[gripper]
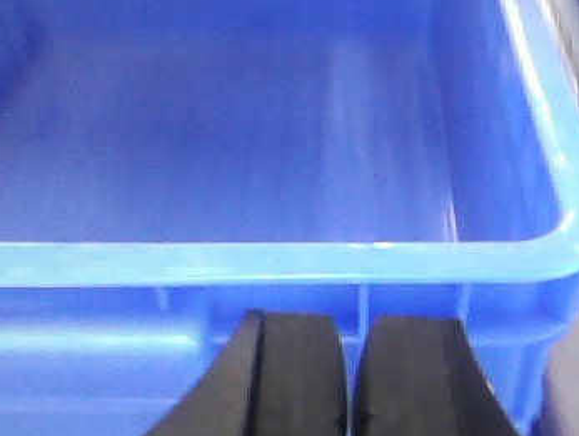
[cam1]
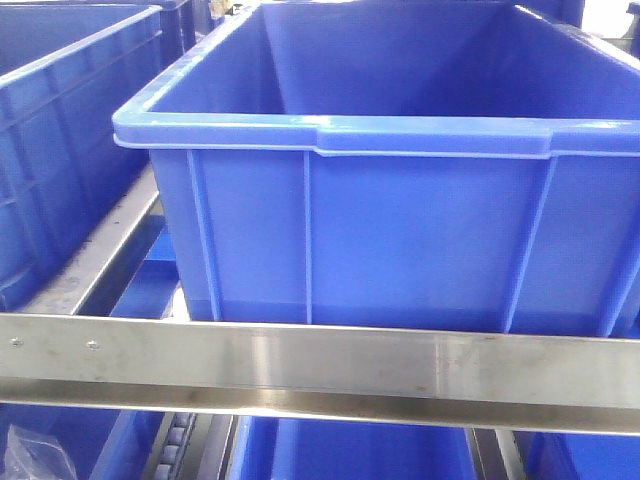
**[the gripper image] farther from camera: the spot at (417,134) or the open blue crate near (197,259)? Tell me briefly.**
The spot at (417,134) is further away.

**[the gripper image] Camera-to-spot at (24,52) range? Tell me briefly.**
It's about 60.1 cm away.

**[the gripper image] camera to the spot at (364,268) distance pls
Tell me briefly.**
Roughly 20.8 cm from the viewpoint.

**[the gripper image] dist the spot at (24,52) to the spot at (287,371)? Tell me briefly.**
They're about 54.6 cm apart.

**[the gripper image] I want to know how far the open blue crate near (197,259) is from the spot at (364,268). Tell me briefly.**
Roughly 4.3 cm in a straight line.

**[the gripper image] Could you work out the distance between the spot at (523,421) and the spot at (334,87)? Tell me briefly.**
It comes to 35.6 cm.

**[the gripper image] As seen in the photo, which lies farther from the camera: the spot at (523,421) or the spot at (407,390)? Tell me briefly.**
I'd go with the spot at (523,421).

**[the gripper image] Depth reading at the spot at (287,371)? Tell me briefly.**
Somewhere near 10.8 cm.

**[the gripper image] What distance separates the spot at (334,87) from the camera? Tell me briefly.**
Roughly 57.7 cm from the viewpoint.

